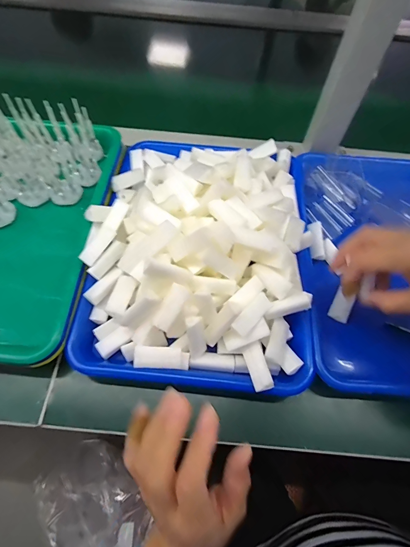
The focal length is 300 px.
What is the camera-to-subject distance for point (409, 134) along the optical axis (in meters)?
1.194

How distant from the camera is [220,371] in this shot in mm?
309

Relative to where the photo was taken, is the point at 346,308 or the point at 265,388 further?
the point at 346,308

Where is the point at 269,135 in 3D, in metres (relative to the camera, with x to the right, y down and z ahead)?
(0.294, -0.627, 1.378)

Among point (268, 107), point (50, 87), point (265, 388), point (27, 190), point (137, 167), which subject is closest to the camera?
point (265, 388)

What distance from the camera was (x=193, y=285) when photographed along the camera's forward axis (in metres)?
0.304

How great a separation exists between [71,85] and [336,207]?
977mm

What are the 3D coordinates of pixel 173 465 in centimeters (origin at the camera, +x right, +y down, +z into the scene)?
(-2.1, 12.6, 19.9)

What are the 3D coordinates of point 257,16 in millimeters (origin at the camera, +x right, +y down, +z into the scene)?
(121, -587, 694)

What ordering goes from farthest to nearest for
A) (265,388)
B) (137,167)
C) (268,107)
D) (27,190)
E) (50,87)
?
1. (268,107)
2. (50,87)
3. (137,167)
4. (27,190)
5. (265,388)

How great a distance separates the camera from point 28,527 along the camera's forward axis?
1.201 metres

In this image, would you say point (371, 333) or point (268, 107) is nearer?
point (371, 333)

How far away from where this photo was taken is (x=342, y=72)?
0.378m

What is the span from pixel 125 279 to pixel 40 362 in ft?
0.371

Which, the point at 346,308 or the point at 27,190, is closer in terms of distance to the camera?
the point at 346,308

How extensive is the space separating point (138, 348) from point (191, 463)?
12.1 centimetres

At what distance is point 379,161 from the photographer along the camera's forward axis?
17.42 inches

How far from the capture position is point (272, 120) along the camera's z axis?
1.337m

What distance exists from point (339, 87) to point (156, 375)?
41.8cm

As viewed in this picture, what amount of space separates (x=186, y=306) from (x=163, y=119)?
46.93 inches

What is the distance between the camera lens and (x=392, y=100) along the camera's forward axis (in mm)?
1111

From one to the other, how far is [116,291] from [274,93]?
1258mm

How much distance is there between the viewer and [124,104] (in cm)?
112.4
